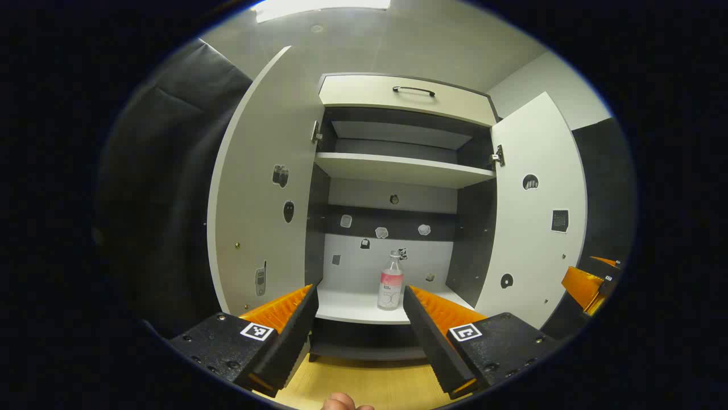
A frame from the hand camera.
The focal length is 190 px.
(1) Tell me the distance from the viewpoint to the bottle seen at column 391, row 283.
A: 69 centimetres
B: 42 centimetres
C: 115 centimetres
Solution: B
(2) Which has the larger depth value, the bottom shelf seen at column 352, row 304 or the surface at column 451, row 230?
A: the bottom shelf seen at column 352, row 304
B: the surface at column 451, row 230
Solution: B
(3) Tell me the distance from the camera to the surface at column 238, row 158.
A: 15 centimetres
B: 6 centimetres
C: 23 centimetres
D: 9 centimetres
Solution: A
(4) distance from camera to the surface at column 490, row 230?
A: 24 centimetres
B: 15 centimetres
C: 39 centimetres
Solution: C
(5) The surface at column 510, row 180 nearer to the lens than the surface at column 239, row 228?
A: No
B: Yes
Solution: A
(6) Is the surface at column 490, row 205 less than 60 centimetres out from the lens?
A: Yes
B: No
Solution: A
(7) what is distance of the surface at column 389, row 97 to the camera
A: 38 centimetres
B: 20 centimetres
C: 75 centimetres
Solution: A
